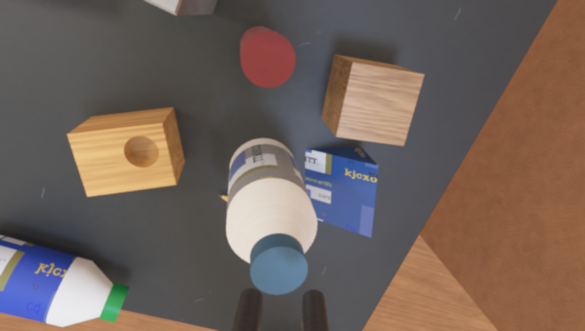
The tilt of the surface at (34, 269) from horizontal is 60°.
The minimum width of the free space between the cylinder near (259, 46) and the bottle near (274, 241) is 5.7 cm.
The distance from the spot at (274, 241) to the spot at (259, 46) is 10.3 cm.
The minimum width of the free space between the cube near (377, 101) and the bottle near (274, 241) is 3.8 cm.
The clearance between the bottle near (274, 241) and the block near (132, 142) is 3.6 cm.
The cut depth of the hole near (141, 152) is 1.5 cm.
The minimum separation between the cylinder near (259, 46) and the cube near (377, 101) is 4.3 cm.
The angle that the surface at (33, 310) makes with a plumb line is 86°.
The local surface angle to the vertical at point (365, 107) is 90°.
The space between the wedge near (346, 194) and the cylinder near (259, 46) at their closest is 7.6 cm.
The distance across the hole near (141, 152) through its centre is 2.3 cm.
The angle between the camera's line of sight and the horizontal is 67°.
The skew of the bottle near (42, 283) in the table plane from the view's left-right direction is 26°.
